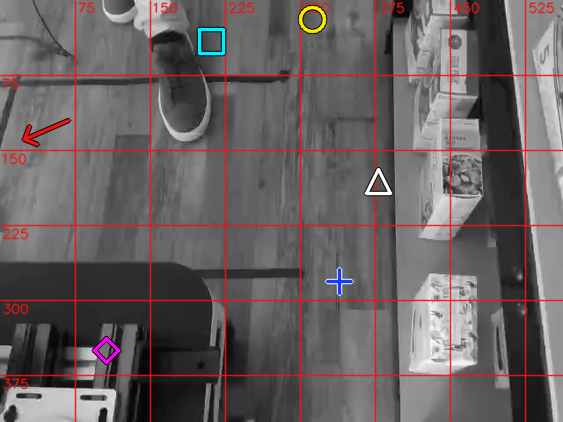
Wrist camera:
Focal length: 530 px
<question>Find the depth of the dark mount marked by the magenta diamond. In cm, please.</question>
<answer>~69 cm</answer>
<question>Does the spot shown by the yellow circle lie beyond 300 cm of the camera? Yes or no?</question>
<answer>no</answer>
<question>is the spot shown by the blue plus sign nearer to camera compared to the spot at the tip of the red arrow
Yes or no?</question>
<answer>yes</answer>
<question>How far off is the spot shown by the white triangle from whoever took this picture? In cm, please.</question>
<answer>~109 cm</answer>
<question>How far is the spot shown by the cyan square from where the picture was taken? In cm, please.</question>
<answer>~125 cm</answer>
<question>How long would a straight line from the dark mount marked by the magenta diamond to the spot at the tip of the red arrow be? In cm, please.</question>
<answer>~72 cm</answer>
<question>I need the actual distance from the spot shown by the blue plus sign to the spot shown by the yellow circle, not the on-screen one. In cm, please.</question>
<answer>~63 cm</answer>
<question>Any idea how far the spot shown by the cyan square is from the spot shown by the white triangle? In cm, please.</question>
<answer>~52 cm</answer>
